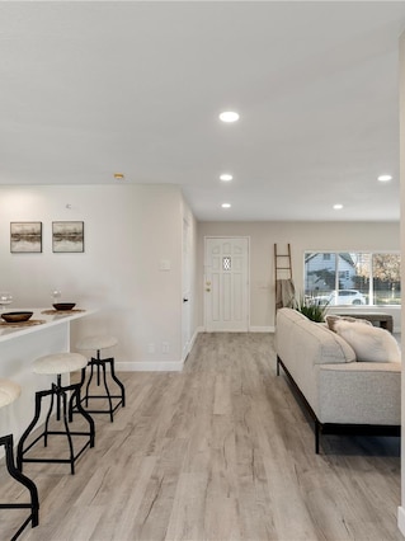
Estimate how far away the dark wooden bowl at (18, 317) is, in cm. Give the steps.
Opposite edges: (0, 315), (32, 315)
True size ≈ 23.1 cm
Size in pixels = 32 − 0 = 32 px
Focal length ≈ 360 px
Distance from the camera = focal length × true size ÷ size in pixels = 360 × 23.1 ÷ 32 = 259.9 cm
